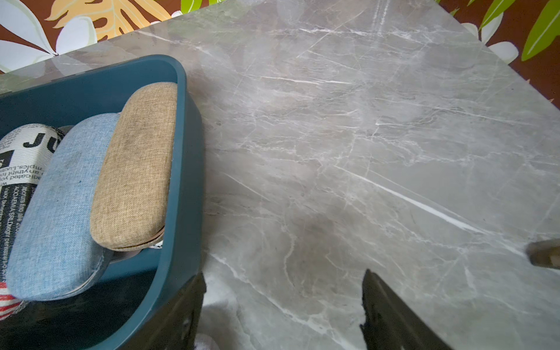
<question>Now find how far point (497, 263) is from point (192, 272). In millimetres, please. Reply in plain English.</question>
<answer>The direct distance between point (192, 272) and point (497, 263) works out to 247 mm.</answer>
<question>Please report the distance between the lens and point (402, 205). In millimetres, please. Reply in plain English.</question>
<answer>Point (402, 205) lies at roughly 186 mm from the camera.</answer>
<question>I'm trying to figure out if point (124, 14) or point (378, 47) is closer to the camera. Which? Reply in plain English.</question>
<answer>Between point (124, 14) and point (378, 47), the one closer to the camera is point (378, 47).</answer>
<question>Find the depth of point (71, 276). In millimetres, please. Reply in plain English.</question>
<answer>From the viewpoint of this photo, point (71, 276) is 137 mm away.</answer>
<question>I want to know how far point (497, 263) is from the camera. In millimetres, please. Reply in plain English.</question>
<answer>Point (497, 263) lies at roughly 158 mm from the camera.</answer>
